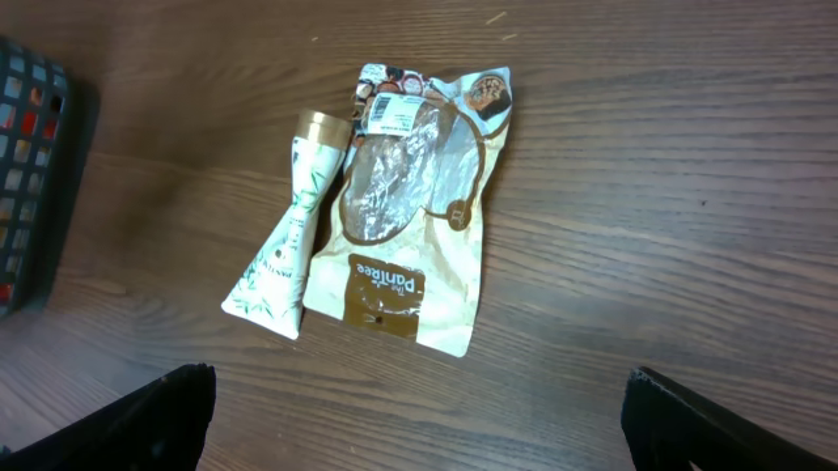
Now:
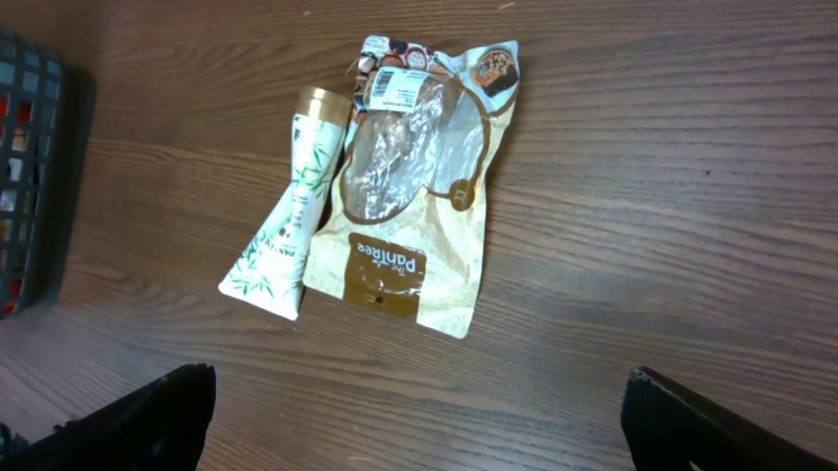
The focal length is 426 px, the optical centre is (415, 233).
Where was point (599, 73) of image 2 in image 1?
[597, 104]
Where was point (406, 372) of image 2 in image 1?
[405, 394]
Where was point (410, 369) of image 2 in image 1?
[409, 391]
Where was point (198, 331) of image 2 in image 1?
[197, 348]
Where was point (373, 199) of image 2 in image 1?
[372, 220]
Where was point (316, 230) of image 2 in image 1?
[313, 252]
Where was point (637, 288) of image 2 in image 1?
[634, 315]
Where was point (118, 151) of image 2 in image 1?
[124, 166]
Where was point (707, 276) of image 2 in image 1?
[703, 305]
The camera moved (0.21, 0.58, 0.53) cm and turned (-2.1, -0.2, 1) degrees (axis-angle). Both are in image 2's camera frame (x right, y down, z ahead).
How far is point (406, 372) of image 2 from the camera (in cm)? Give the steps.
In image 1: (405, 394)
Lens distortion: small
With the camera's turn undone = (405, 394) rotated by (2.1, 0.2, -1) degrees = (409, 377)
Parallax in y = 377 - 372 = 5 px, too small to triangulate
Depth ≈ 35.8 cm
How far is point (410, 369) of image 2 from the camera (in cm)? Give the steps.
In image 1: (409, 391)
Lens distortion: small
With the camera's turn undone = (409, 391) rotated by (2.1, 0.2, -1) degrees = (413, 374)
Parallax in y = 374 - 369 = 5 px, too small to triangulate
Depth ≈ 35.7 cm
